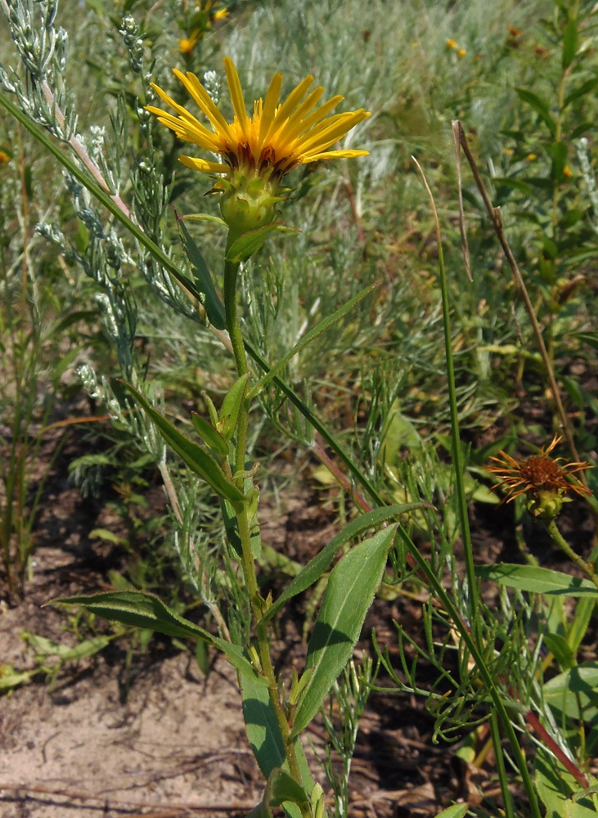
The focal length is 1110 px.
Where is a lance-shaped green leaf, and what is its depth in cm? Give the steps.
Pixel: (159, 622)
Endpoints: (51, 600), (266, 682)
Size in pixels = sqrt((266 - 51)^2 + (682 - 600)^2) = 230 px
True size: about 4.1 cm
Distance = focal length * true size / size in pixels = 1110 * 4.1 / 230 = 19.8 cm
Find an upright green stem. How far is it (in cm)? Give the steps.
Pixel: (456, 433)
Endpoints: (414, 159), (479, 643)
Size in pixels = sqrt((479 - 414)^2 + (643 - 159)^2) = 488 px
True size: about 9.6 cm
Distance = focal length * true size / size in pixels = 1110 * 9.6 / 488 = 21.8 cm
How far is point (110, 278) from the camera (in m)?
0.275
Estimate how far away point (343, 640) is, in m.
0.203
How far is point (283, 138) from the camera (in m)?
0.191
